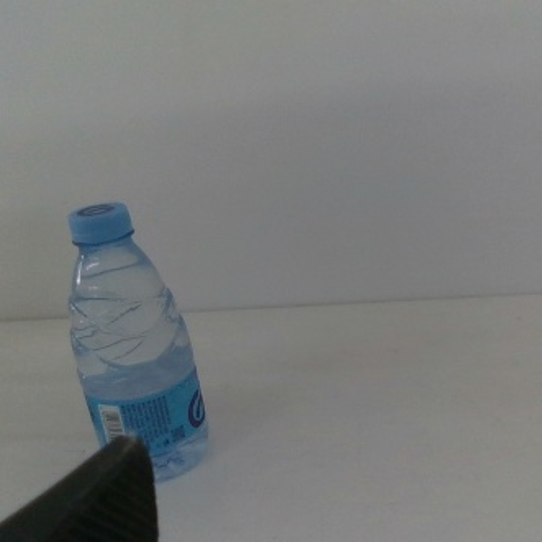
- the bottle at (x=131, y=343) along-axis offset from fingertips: 27 centimetres
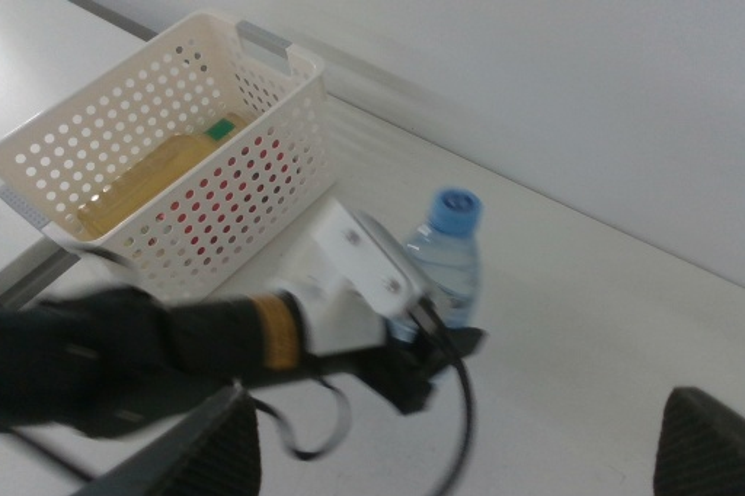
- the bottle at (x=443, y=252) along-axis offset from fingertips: 29 centimetres
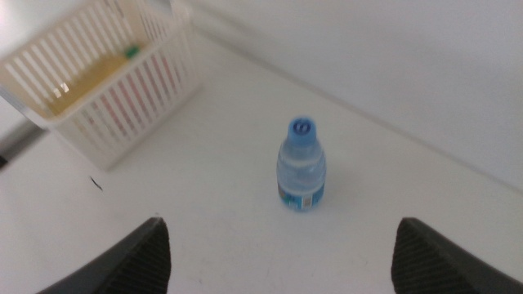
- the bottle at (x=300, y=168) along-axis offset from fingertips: 29 centimetres
